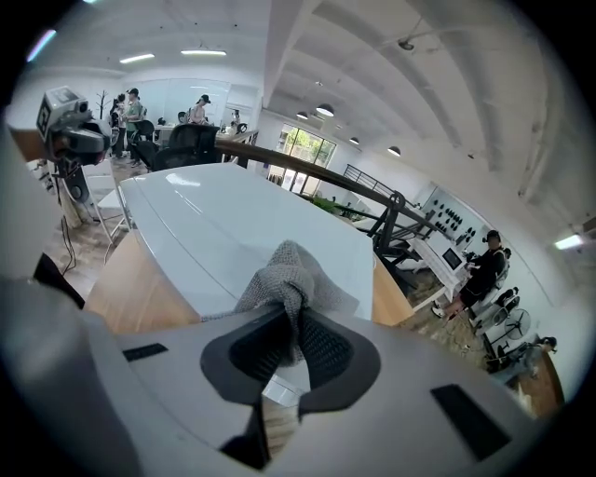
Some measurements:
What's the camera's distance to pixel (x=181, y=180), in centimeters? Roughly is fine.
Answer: approx. 22 cm
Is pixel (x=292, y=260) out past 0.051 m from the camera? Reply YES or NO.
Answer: YES
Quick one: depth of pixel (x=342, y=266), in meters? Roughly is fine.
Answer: approx. 0.19 m
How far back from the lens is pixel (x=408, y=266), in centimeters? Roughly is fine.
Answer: approx. 248 cm
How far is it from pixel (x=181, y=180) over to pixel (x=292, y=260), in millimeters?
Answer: approx. 279 mm
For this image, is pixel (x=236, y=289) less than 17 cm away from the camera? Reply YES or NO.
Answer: YES
